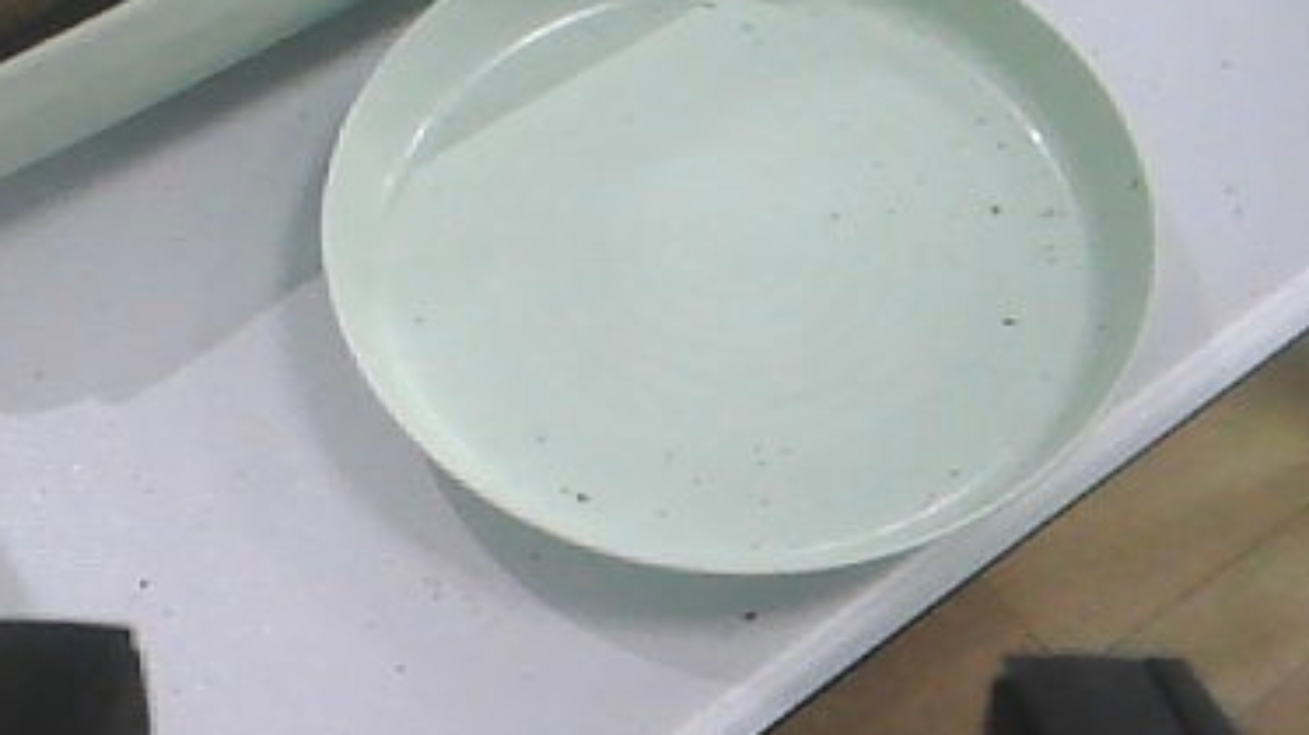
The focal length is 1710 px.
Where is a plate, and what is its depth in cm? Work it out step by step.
Position in the image: (736, 225)
Endpoints: (323, 241), (1149, 241)
Size in the image = 1149 - 323 = 826 px
True size ≈ 18.2 cm
Distance from the camera = focal length × true size / size in the image = 1710 × 18.2 / 826 = 37.7 cm
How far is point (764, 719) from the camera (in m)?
0.343
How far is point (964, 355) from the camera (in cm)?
37.8
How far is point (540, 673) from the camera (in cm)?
34.7
